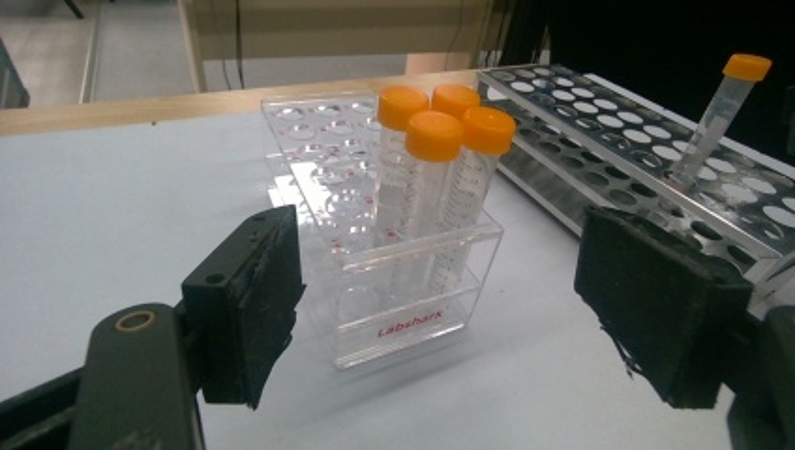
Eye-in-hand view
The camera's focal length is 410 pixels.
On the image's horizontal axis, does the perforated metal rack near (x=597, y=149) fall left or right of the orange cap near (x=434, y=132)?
right
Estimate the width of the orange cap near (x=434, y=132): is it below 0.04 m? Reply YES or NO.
YES
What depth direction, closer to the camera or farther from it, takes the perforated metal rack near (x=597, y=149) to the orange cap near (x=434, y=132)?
closer
